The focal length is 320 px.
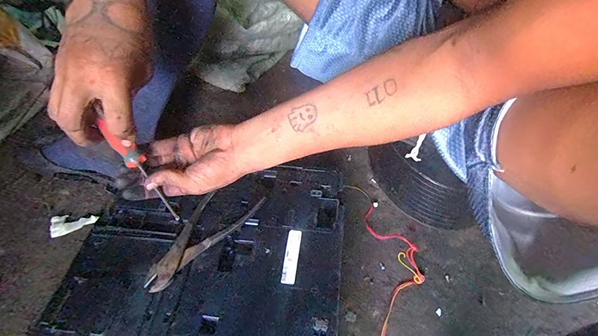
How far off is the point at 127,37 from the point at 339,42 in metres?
0.24

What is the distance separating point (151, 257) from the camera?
404mm

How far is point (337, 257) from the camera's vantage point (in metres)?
0.39

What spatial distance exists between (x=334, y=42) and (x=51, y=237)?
0.53m

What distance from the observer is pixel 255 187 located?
45.3cm

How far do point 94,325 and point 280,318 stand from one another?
20.8 cm

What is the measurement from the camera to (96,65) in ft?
0.84

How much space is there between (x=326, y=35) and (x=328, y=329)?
34.2 centimetres

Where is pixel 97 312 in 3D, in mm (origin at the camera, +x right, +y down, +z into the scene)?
(-230, 165, 371)

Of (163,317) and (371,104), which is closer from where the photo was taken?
(371,104)

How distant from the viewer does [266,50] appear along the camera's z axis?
78.1 centimetres

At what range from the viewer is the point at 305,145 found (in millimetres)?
328

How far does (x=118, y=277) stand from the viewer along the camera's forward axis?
0.39 m

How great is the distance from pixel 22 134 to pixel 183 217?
0.44 m

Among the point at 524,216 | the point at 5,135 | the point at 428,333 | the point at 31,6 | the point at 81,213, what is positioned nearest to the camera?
the point at 524,216

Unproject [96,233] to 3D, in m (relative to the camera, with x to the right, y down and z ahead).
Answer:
(-0.268, 0.087, 0.429)

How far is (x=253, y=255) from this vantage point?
400 millimetres

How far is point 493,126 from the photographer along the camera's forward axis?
28.3cm

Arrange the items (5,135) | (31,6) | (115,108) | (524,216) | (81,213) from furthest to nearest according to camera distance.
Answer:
(31,6) > (5,135) > (81,213) > (524,216) > (115,108)

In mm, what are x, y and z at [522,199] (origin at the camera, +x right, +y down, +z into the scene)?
(283, 39, 412)

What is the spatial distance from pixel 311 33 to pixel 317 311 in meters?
0.33

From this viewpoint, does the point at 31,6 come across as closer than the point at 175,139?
No

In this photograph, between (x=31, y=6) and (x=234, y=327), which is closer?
(x=234, y=327)
